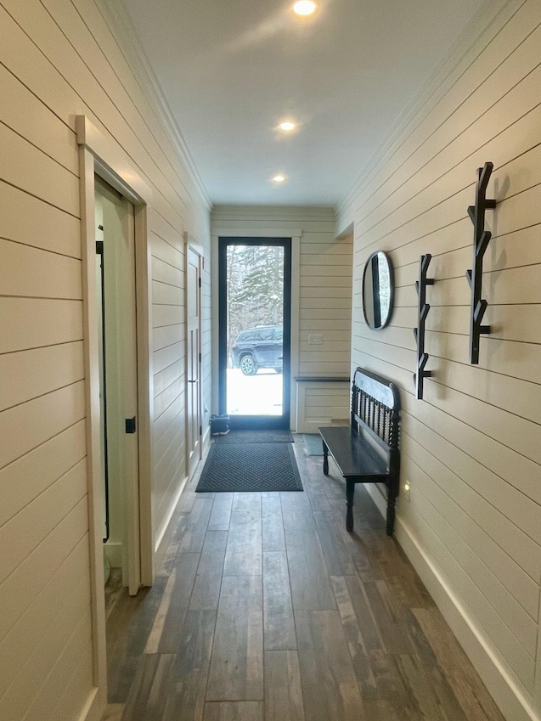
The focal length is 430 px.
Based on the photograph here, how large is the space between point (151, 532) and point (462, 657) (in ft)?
5.19

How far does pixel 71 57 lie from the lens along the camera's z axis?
4.32 feet

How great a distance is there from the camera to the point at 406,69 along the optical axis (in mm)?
2176

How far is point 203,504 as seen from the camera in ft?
11.1

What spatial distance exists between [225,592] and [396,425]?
1.44 meters

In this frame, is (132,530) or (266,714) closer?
(266,714)

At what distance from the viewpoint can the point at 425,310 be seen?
7.35ft

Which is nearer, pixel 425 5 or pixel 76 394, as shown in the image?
pixel 76 394

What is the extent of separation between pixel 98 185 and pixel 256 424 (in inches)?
160

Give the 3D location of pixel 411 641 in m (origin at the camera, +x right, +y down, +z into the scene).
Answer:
(0.64, 1.28, 1.97)

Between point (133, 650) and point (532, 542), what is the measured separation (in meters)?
1.69

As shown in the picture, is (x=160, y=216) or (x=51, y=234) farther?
(x=160, y=216)

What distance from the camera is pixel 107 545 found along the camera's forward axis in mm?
2521

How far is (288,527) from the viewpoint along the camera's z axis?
3.02 m

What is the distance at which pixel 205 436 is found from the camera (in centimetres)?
476

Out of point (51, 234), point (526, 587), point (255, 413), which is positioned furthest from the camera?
point (255, 413)

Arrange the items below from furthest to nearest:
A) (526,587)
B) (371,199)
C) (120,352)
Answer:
(371,199) → (120,352) → (526,587)

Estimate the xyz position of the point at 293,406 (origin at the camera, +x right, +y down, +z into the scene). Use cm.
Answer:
(29, 58, 547)

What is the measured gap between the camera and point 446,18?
1.79 meters

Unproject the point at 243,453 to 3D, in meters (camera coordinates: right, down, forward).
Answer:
(-0.29, 0.99, 4.59)

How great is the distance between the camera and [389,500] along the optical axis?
289cm

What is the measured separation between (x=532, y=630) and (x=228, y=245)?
186 inches

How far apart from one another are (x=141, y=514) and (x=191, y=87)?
7.64ft
